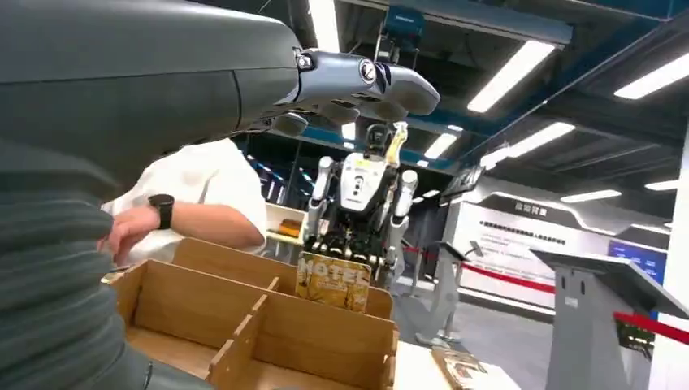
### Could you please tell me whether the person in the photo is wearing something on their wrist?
Yes, the person is wearing a black watch.

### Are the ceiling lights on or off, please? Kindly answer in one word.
On

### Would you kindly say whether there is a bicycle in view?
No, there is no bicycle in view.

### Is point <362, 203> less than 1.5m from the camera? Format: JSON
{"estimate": false}

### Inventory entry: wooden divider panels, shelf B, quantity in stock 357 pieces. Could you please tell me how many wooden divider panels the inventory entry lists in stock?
The entry lists 357 pieces in stock.

